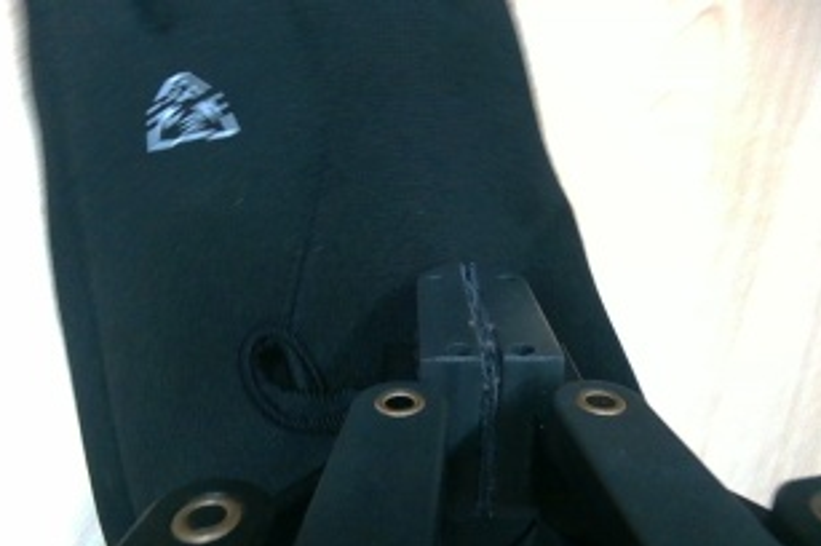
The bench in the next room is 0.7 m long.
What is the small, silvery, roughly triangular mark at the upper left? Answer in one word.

Logo

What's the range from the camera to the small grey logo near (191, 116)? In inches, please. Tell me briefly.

About 6.2 in from the camera.

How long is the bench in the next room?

0.7 m

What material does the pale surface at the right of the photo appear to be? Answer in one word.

Wood

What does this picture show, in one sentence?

A black robotic gripper with its jaws together is over a dark piece of fabric that has a small silvery logo and lies on a pale surface.

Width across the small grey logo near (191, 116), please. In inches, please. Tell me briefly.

Looks like 0.8 in.

